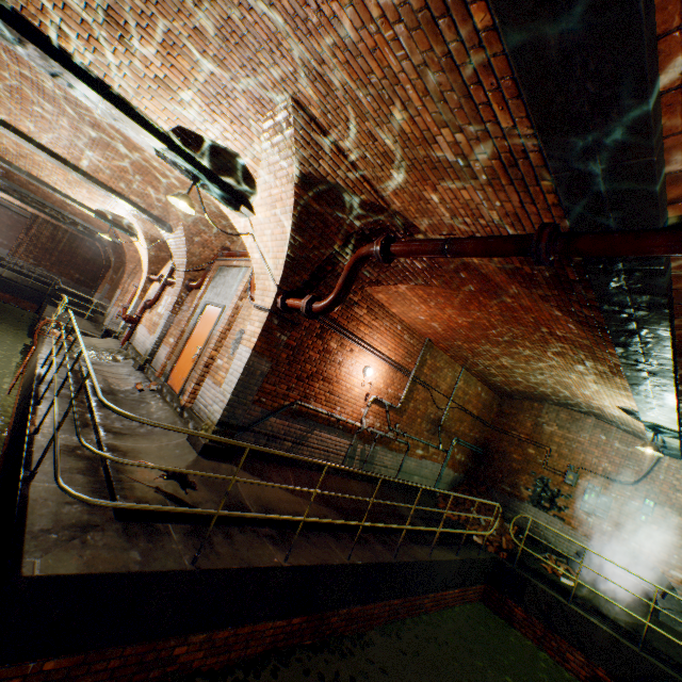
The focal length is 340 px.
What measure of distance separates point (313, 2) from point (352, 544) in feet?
22.1

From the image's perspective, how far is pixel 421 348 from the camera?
902 centimetres

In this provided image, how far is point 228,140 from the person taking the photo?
4.47 meters

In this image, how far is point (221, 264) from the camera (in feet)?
28.3

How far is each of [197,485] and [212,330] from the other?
139 inches

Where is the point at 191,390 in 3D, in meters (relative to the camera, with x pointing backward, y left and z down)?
(-6.82, 3.00, 0.99)

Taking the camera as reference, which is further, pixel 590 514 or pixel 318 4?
pixel 590 514

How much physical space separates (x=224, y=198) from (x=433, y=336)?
586 centimetres

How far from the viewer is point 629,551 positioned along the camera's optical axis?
8.89 m

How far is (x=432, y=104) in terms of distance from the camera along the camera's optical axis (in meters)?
2.74

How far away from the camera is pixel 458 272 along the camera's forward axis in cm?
553

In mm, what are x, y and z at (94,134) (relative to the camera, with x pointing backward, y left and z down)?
(-6621, 4790, -4004)

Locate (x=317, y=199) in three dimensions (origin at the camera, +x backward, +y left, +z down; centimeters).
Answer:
(-470, 33, -195)

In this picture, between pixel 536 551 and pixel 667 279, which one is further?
pixel 536 551

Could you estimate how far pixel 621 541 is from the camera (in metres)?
9.19

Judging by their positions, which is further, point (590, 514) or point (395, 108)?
point (590, 514)

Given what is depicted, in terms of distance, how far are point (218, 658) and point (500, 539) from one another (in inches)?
348

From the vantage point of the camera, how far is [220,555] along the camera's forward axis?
152 inches

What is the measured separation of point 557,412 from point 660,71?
38.4ft

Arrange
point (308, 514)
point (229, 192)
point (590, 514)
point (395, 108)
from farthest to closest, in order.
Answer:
point (590, 514) → point (308, 514) → point (229, 192) → point (395, 108)

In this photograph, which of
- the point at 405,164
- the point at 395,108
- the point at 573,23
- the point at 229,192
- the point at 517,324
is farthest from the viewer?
the point at 517,324

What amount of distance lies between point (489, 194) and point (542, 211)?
1.72 feet

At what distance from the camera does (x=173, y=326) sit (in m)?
9.77
